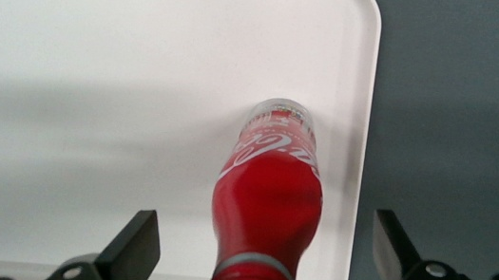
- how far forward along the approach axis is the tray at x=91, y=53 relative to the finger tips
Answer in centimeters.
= 12.0
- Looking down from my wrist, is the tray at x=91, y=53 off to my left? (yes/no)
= yes
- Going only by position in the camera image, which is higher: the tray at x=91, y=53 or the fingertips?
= the tray at x=91, y=53
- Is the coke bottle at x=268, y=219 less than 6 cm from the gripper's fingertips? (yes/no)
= yes
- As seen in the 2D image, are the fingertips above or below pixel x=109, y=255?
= above
